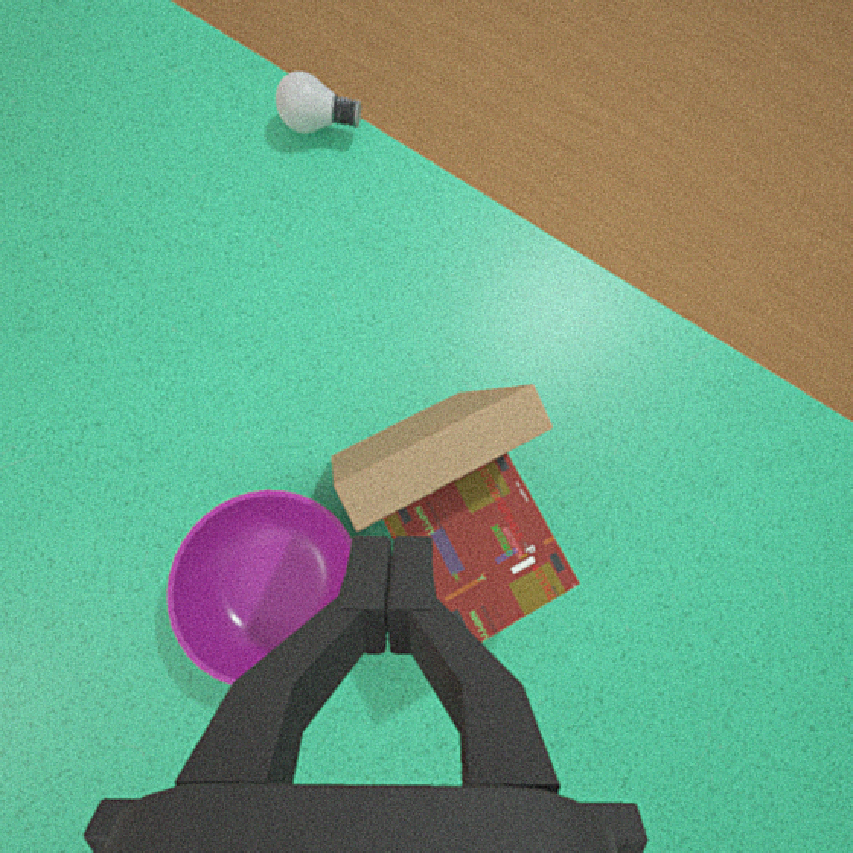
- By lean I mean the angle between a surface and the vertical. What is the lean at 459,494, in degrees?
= 90
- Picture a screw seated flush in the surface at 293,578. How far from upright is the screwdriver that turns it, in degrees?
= 0
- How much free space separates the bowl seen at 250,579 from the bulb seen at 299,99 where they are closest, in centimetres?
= 24
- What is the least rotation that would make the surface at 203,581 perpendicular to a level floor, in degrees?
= 40
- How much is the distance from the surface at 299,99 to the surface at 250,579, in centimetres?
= 29
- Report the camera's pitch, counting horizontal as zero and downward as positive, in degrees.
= 78
